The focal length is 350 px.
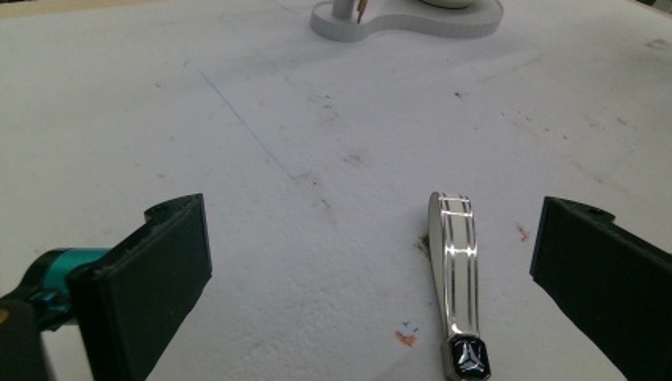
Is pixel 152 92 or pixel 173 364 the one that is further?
pixel 152 92

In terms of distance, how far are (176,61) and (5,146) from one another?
12.3cm

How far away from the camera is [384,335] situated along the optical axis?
0.15 metres

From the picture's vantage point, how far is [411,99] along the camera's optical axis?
10.75 inches

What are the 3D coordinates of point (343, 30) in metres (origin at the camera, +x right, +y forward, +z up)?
(0.006, 0.318, 0.148)

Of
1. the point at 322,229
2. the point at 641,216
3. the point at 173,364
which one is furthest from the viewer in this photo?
the point at 641,216

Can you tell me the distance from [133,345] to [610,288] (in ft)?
0.31

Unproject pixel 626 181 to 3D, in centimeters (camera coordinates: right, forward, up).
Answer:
(20.5, 24.1, 0.6)

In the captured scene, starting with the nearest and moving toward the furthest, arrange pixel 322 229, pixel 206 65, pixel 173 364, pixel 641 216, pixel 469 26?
pixel 173 364
pixel 322 229
pixel 641 216
pixel 206 65
pixel 469 26

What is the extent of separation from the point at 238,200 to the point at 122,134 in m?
0.09

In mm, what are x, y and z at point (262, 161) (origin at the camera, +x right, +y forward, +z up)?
(-45, 208, 18)

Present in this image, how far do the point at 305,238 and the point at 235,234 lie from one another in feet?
0.12

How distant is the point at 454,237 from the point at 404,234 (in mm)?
29

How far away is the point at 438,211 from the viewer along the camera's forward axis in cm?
17.5

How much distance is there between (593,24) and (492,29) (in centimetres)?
18.6

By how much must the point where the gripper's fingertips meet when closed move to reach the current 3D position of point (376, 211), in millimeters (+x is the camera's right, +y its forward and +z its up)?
(13, 80, -4)

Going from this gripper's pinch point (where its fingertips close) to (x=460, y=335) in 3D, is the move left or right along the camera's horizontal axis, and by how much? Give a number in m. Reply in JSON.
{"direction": "right", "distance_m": 0.043}

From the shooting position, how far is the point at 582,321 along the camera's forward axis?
0.08 m

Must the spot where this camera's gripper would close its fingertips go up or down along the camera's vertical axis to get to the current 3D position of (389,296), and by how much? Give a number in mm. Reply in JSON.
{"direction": "down", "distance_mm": 42}

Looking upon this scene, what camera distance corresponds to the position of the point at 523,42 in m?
0.38

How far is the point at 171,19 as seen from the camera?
307 mm

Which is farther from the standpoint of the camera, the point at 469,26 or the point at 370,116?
the point at 469,26

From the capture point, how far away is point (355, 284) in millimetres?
164

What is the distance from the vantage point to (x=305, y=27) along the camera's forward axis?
1.085ft

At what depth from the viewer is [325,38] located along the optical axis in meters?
0.32

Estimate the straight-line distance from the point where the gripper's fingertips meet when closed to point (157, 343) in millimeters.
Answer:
68

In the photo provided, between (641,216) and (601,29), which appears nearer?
(641,216)
